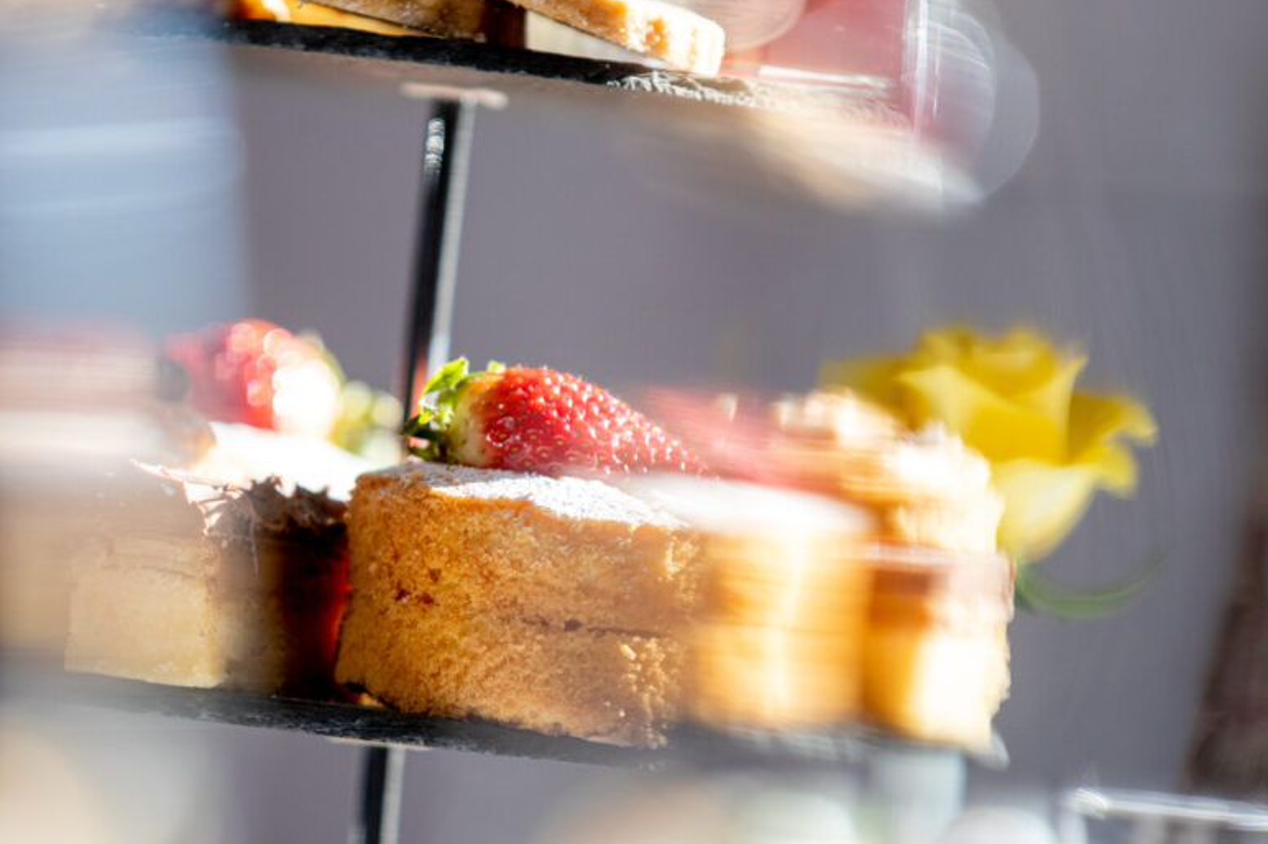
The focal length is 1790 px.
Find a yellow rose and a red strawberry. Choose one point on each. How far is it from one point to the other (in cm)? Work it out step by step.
Yellow rose: pixel (1014, 424), depth ≈ 34.3 cm
Red strawberry: pixel (537, 424), depth ≈ 32.3 cm
Gap across the image ≈ 9.3 cm
Depth gap = 34.3 − 32.3 = 2.0 cm
Total distance = √(gap across the image² + depth gap²) = √(9.3² + 2.0²) = 9.5 cm
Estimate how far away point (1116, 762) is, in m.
0.531
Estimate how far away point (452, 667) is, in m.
0.312
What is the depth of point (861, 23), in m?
0.318
